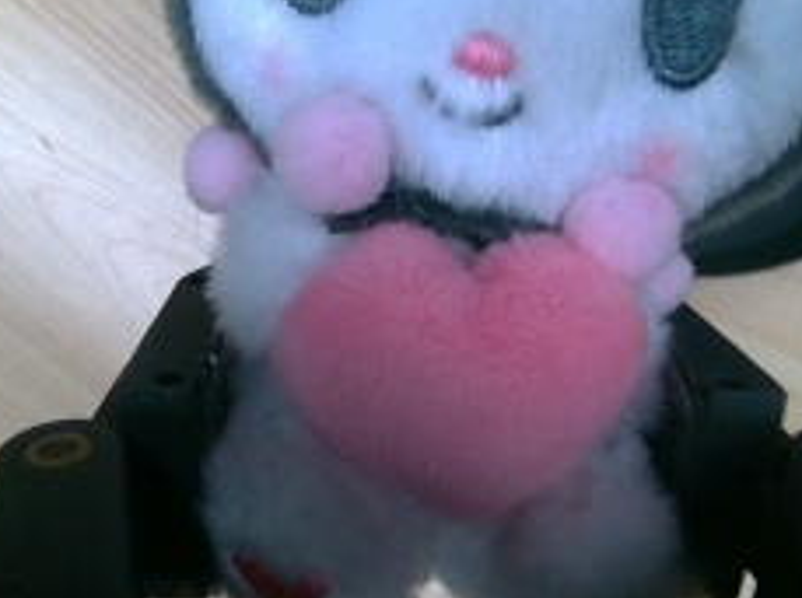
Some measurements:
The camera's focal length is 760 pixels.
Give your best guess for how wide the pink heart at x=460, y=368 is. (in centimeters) 3 cm.
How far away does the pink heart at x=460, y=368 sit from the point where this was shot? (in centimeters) 7 cm.
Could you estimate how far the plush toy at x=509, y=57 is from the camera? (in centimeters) 7 cm.
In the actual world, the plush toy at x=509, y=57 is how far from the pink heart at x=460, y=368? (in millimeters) 28 mm.
